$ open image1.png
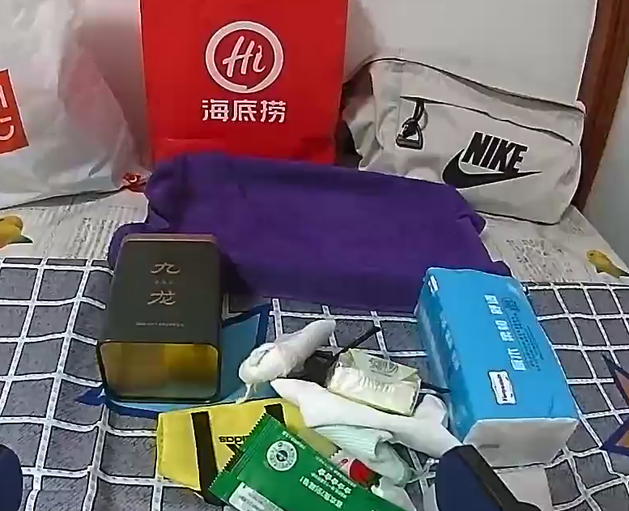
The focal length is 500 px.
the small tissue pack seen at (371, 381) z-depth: 29.0 cm
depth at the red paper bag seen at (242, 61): 52.3 cm
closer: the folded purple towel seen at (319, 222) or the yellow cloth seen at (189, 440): The yellow cloth
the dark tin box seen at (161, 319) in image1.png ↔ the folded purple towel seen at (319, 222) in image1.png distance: 26.6 cm
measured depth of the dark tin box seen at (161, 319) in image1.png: 30.6 cm
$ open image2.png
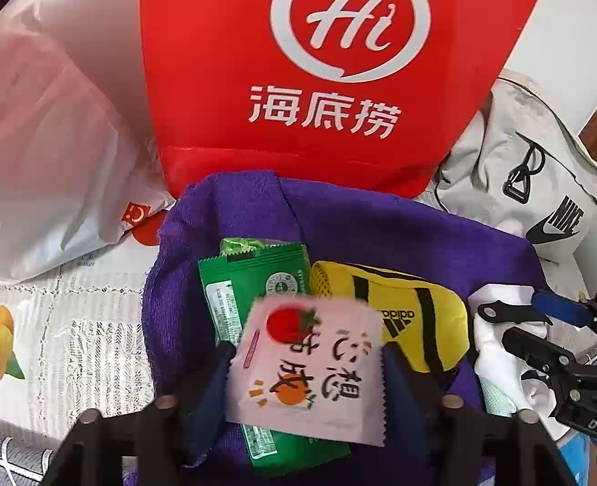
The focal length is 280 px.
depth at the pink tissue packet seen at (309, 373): 9.9 cm
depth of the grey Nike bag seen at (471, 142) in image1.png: 58.8 cm
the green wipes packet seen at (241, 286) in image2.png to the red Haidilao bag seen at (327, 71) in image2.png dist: 12.8 cm
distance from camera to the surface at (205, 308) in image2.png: 14.0 cm
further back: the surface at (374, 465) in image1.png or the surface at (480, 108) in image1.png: The surface at (480, 108) in image1.png
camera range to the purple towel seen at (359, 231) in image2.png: 21.7 cm
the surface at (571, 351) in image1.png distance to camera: 42.9 cm
